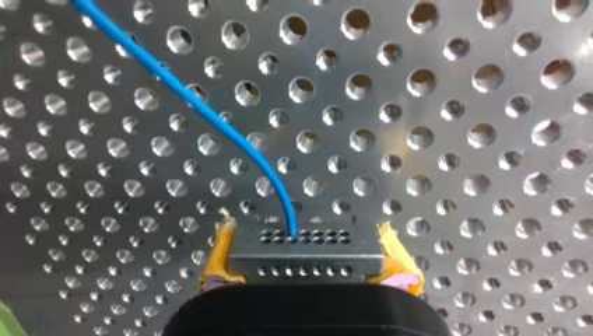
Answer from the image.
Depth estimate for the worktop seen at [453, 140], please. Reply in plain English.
About 5.8 inches.

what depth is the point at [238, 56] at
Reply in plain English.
Looks like 5.7 inches.

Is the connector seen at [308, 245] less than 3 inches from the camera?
No.

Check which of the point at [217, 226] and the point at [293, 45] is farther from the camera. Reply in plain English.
The point at [217, 226] lies farther out.

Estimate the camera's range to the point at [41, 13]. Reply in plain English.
Roughly 5.9 inches.

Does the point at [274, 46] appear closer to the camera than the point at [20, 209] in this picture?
Yes.

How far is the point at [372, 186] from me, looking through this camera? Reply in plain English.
I'd say 6.5 inches.

